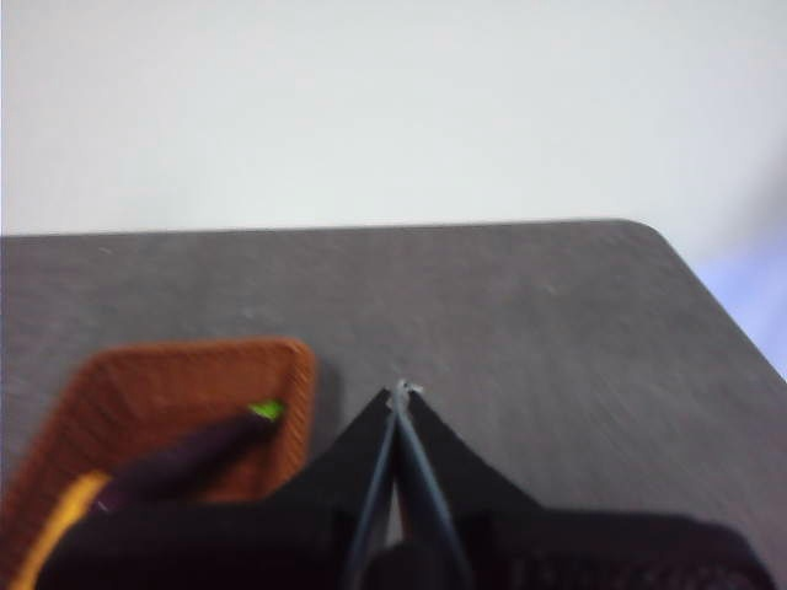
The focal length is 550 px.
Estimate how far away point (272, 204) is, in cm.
75.2
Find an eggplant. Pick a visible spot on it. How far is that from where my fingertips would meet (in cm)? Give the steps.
Where the fingertips would meet: pixel (402, 400), depth ≈ 13.4 cm
Eggplant: pixel (165, 473), depth ≈ 37.5 cm
Ahead = object depth − fingertip depth = 37.5 − 13.4 = 24.1 cm
Right of the fingertips ≈ -16.0 cm
Down from the fingertips ≈ 9.6 cm
Straight-line distance = √(ahead² + right² + down²) = √(24.1² + (-16.0)² + 9.6²) = 30.5 cm
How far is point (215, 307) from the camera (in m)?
0.632
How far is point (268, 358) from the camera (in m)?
0.485
